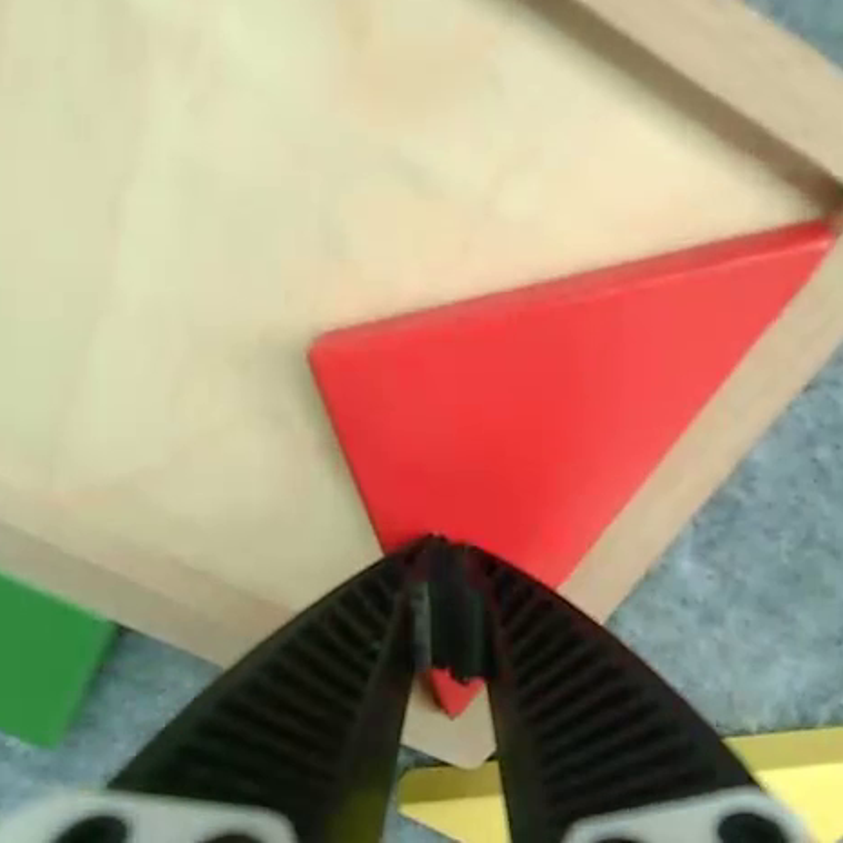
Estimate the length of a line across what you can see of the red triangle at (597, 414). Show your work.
Actual span ≈ 3.4 cm
Edge pixels: (566, 277), (619, 510)
Span in the image = √((619 - 566)² + (510 - 277)²) = 239 px
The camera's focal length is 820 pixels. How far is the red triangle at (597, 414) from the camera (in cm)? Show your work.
Distance = focal length · actual span / span in the image = 820 · 3.4 / 239 = 11.7 cm
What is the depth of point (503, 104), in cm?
9.9
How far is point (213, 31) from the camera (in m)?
0.097
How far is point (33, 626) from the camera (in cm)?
13.0
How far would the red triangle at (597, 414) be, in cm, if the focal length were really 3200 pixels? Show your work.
Distance = focal length · actual span / span in the image = 3200 · 3.4 / 239 = 45.5 cm
